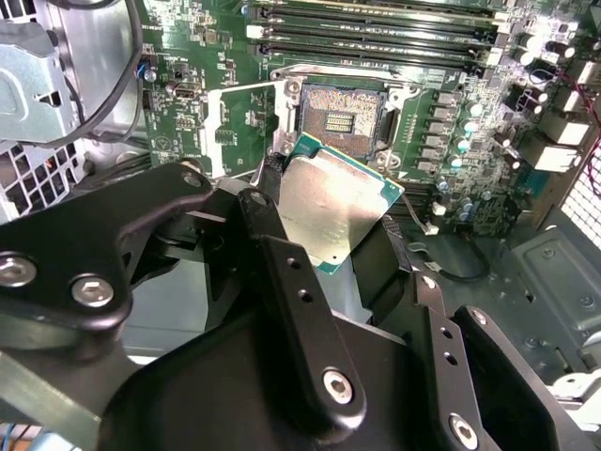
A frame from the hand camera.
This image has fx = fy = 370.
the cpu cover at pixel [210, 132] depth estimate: 22.6cm
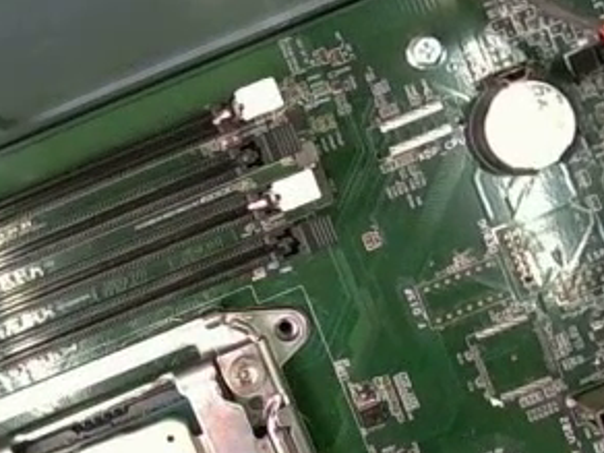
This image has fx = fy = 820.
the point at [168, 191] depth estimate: 18.3cm
